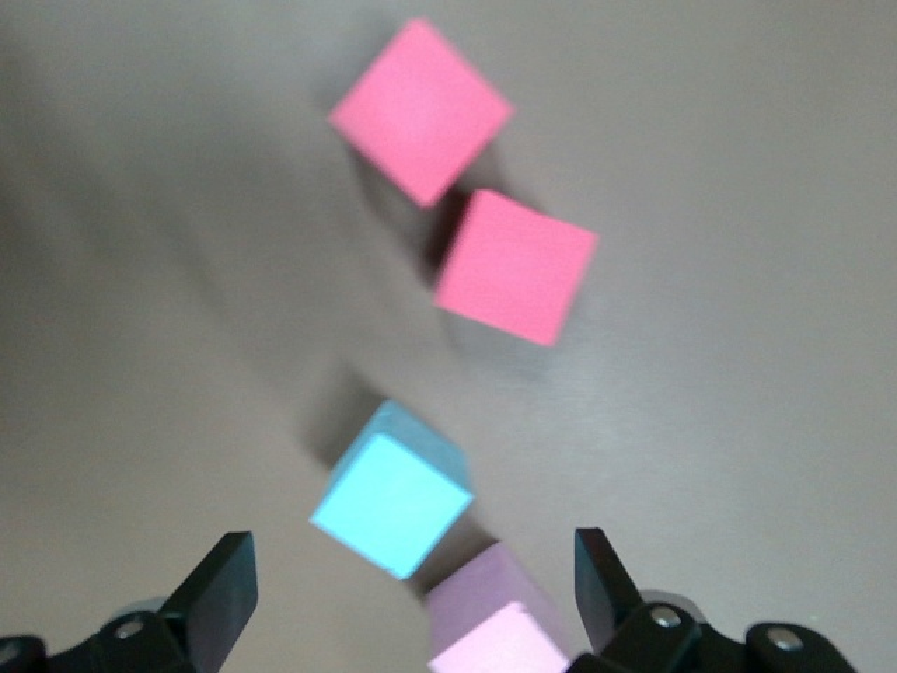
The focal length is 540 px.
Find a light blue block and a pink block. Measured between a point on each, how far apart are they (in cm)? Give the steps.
Light blue block: pixel (393, 498), depth ≈ 27.3 cm
Pink block: pixel (496, 624), depth ≈ 29.2 cm
Difference across the image ≈ 9.2 cm
Depth difference = 29.2 - 27.3 = 1.9 cm
Straight-line distance = √(difference across the image² + depth difference²) = √(9.2² + 1.9²) = 9.4 cm
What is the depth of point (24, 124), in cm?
28.8
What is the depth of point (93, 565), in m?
0.332
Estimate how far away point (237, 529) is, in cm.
33.4
